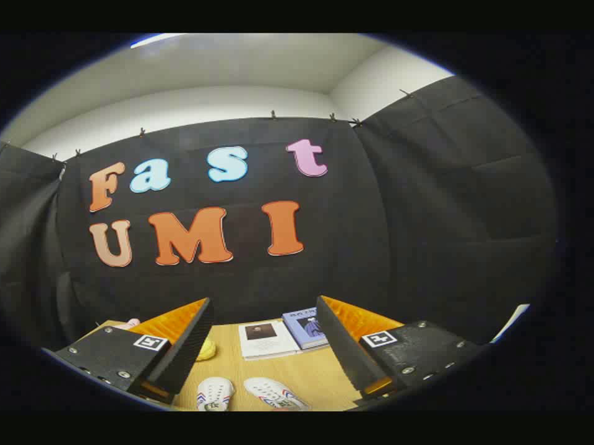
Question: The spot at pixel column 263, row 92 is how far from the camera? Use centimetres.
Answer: around 128.9 centimetres

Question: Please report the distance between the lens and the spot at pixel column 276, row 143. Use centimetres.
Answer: around 95.1 centimetres

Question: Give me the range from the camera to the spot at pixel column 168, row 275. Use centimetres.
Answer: around 73.7 centimetres

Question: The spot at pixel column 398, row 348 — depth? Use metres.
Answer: around 0.065 metres

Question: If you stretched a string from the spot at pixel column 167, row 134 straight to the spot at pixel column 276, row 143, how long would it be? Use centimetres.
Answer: around 57.0 centimetres

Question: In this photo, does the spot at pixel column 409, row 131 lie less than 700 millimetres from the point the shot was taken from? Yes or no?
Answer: no

